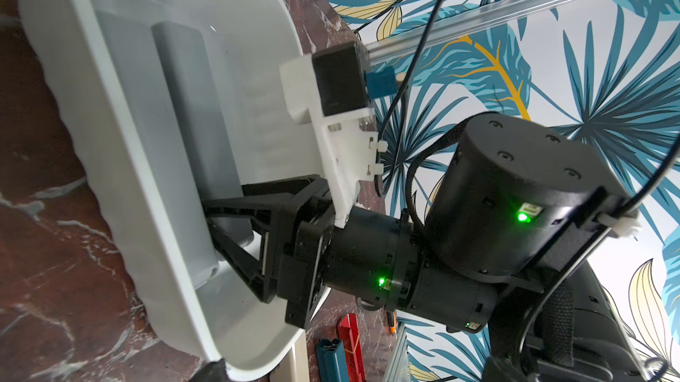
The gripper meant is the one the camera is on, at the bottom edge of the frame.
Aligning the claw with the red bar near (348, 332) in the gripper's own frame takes 7 mm to the left and 233 mm down.
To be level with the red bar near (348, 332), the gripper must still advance 223 mm.
